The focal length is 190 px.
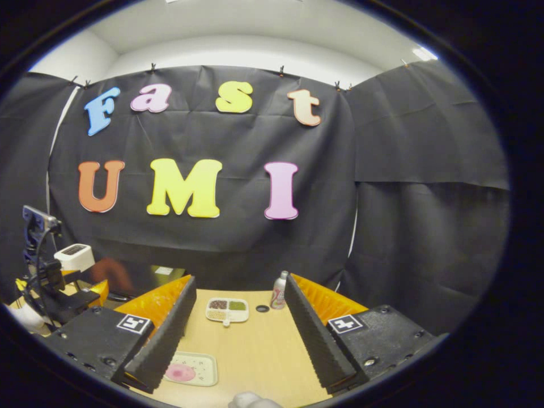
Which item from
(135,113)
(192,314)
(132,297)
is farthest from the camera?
(135,113)

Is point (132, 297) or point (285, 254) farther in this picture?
point (285, 254)

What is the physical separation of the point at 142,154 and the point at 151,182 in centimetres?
16.7

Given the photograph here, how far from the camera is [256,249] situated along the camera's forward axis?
0.82m

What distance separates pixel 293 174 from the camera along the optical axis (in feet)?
2.82

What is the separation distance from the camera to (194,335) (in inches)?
15.19

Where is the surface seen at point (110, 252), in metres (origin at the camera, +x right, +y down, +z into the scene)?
(-0.798, 0.282, 0.604)

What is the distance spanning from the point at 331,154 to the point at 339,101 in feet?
1.59

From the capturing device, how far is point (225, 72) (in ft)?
2.64

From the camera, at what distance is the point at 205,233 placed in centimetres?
76.8

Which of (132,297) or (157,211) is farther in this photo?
(157,211)

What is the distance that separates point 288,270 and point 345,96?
1311 millimetres

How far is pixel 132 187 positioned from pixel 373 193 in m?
1.15

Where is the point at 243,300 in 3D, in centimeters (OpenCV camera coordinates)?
(-9.8, 44.5, 63.2)

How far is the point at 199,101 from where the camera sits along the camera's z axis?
29.99 inches

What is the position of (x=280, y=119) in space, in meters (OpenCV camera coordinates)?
(0.066, -0.507, 0.867)

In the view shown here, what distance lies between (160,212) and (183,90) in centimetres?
78.6

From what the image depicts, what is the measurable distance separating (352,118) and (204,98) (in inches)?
34.77

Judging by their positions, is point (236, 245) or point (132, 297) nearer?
point (132, 297)

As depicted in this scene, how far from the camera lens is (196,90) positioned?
75.1cm

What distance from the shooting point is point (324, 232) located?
0.89 m

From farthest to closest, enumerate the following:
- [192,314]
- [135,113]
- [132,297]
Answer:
[135,113]
[192,314]
[132,297]

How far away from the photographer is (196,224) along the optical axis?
0.76 meters
